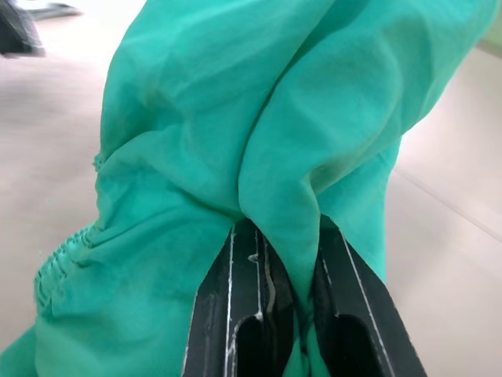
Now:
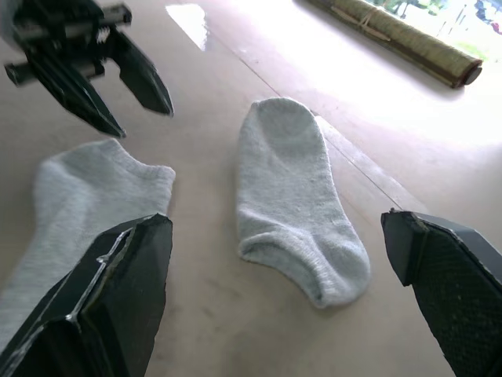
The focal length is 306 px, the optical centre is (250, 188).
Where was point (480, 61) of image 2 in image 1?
out of view
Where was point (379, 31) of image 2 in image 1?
out of view
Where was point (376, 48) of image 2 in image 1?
out of view
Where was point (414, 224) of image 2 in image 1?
on the gripper
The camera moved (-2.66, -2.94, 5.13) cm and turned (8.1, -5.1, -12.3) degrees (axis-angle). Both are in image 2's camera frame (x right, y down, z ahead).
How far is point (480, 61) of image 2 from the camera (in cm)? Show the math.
Match in image 1: out of view, so can't triangulate
Estimated depth: about 37.6 cm
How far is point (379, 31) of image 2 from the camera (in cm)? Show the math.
Match in image 1: out of view, so can't triangulate
Estimated depth: about 44.2 cm
